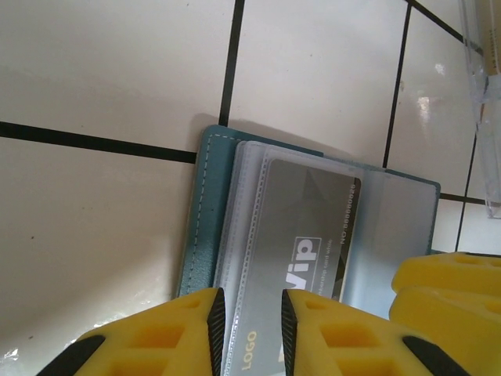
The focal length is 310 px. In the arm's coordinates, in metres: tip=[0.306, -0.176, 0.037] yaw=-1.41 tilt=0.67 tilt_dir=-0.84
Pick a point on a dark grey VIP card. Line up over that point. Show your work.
Dark grey VIP card: at (305, 227)
Spot straight below the gripper: (224, 281)
Error right in the image ≈ 0.038 m
Error up in the image ≈ 0.014 m
Image right, in the arm's axes = (cos(yaw), sin(yaw)) = (cos(-1.41), sin(-1.41)) = (0.160, -0.987)
Image up, in the arm's axes = (-sin(yaw), cos(yaw)) = (0.987, 0.160)
Move = error right × image right + error up × image up = 0.038 × (0.160, -0.987) + 0.014 × (0.987, 0.160) = (0.020, -0.035) m
Target = tip + move = (0.306, -0.176) + (0.020, -0.035) = (0.326, -0.211) m
Length of the move = √(0.020² + (-0.035)²) = 0.040 m
Already lined up (within 0.02 m)? 0.040 ≥ 0.02, so no
